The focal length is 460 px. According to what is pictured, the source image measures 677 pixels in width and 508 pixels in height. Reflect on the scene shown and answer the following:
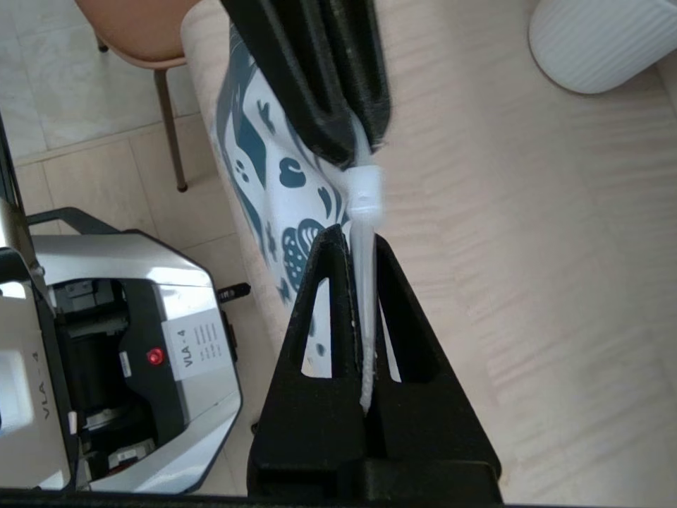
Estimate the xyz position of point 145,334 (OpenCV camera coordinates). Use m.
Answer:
(-0.343, 0.141, 0.785)

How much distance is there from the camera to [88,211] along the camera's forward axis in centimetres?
110.5

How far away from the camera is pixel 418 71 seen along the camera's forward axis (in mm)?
351

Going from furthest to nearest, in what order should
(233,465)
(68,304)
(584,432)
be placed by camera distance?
(233,465), (68,304), (584,432)

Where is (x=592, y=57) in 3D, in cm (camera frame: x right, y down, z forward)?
(18.0, -14.0, 33.3)

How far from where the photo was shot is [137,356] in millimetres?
778

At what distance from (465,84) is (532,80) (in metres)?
0.056

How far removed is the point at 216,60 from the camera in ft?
1.086

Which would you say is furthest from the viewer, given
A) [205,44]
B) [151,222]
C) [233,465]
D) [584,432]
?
[151,222]

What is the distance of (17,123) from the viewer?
44.80 inches

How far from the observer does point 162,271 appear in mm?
808

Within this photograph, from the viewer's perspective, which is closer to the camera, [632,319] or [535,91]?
[632,319]

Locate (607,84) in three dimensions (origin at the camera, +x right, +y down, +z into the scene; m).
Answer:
(0.203, -0.129, 0.355)

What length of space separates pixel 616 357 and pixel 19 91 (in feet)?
4.715

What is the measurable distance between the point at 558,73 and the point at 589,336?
0.200 metres

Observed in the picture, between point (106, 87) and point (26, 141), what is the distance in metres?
0.253

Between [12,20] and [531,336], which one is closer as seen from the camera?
[531,336]

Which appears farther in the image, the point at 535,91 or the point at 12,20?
the point at 12,20

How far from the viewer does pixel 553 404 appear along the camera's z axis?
0.299 meters

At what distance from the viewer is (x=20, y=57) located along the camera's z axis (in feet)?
3.888

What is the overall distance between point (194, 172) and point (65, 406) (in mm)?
820

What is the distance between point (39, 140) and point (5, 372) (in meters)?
0.986

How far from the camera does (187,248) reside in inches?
43.73
